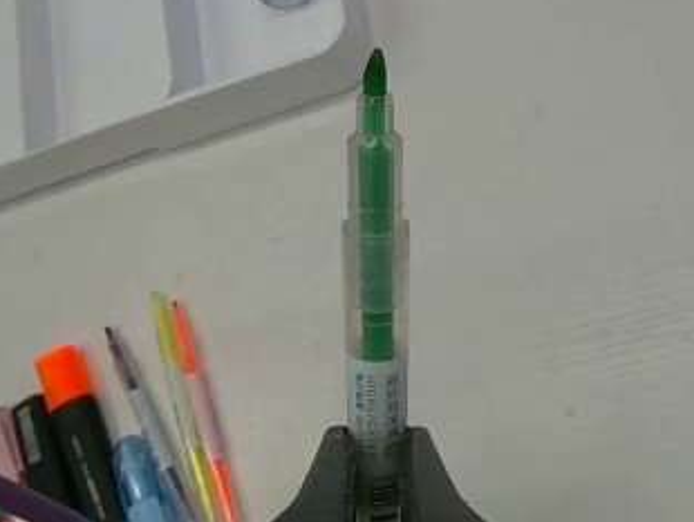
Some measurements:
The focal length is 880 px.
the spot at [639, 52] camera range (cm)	43.4
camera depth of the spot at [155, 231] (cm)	50.9
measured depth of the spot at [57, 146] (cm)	50.7
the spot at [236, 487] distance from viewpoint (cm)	44.9
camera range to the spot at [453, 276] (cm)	43.7
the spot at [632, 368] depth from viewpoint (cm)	39.3
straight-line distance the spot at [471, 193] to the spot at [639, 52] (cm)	10.7
